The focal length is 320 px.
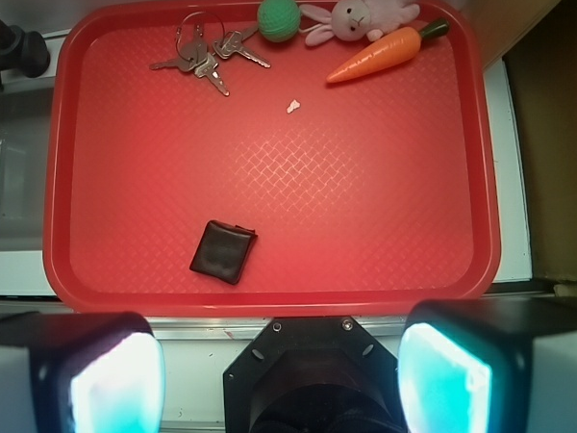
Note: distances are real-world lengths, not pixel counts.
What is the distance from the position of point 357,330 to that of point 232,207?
6.10 inches

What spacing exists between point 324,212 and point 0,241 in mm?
341

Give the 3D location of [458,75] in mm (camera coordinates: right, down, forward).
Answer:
(169, -140, 312)

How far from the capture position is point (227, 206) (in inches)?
11.65

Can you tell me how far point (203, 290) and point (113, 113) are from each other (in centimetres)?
19.8

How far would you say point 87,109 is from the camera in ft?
0.99

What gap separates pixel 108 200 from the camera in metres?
0.29

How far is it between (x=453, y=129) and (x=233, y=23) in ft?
0.80

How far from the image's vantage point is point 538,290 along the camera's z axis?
0.31 meters

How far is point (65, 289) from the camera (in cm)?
27.4

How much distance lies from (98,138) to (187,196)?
11.1 cm

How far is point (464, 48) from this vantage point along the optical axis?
303 millimetres

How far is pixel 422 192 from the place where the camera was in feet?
0.99

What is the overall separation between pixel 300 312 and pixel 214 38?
27.9 centimetres

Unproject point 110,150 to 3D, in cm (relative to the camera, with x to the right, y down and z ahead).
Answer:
(-17.6, -6.5, 29.9)

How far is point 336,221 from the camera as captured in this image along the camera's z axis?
0.30m

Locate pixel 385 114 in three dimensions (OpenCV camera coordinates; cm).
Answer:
(9.4, -9.9, 30.8)

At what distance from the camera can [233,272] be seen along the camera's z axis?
0.28 meters
